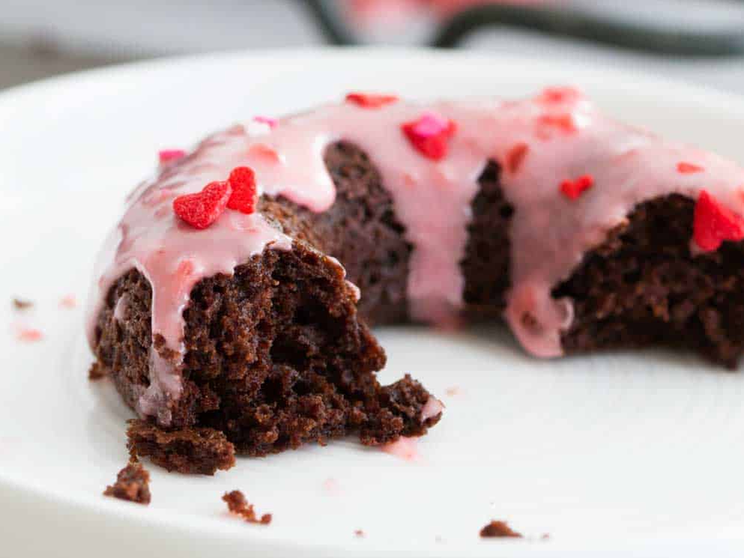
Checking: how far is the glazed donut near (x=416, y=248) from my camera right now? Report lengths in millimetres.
About 313 mm.
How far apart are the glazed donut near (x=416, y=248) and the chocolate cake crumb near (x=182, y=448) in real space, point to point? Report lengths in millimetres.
About 50 mm.
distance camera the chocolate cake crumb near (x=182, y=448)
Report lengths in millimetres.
About 275 mm.
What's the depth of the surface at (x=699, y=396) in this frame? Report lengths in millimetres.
About 297 mm.
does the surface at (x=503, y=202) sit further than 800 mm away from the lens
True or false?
False.
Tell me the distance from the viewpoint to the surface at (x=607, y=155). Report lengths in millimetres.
About 307 mm.
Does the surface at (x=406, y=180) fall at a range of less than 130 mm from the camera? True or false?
False.
